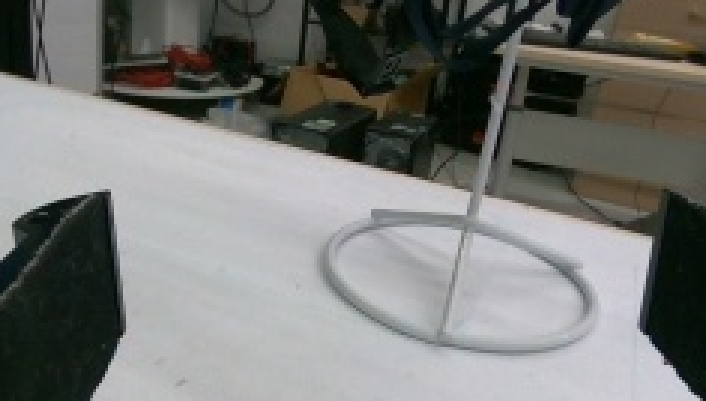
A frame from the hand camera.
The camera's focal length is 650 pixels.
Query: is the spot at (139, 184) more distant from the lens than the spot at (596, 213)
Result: no
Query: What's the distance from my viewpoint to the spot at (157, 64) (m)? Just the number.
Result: 2.99
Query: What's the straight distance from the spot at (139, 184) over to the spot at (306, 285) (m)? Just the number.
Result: 0.15
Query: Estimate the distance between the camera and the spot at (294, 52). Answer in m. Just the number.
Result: 3.54
